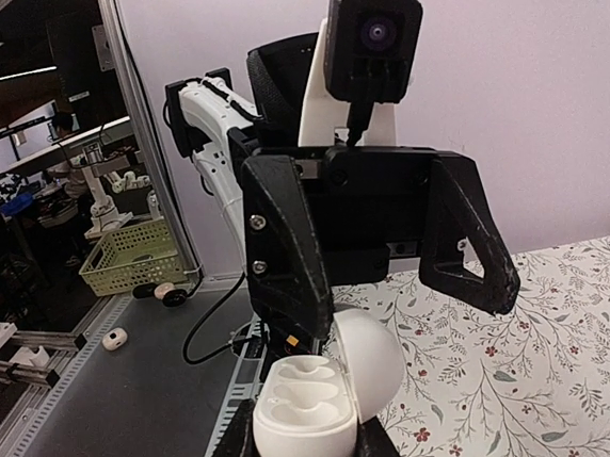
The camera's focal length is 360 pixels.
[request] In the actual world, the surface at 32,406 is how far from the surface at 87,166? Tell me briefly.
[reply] Somewhere around 573 mm.
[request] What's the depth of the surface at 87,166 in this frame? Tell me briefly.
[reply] About 788 mm.
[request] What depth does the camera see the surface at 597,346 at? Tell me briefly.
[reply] The surface at 597,346 sits about 378 mm away.
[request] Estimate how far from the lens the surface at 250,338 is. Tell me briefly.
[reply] 588 mm.
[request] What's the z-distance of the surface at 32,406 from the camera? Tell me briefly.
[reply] It's 489 mm away.
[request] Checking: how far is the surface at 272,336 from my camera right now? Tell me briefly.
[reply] Looks like 533 mm.
